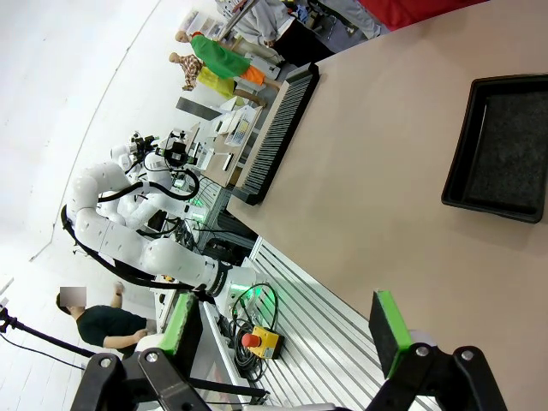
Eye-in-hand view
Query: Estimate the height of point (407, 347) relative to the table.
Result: about 242 mm
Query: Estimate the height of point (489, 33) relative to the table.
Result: about 0 mm
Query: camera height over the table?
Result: about 336 mm
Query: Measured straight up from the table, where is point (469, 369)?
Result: about 234 mm
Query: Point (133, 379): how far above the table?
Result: about 321 mm
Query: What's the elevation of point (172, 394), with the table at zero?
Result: about 311 mm
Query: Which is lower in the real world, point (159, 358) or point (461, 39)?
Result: point (461, 39)
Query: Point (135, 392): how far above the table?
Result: about 318 mm
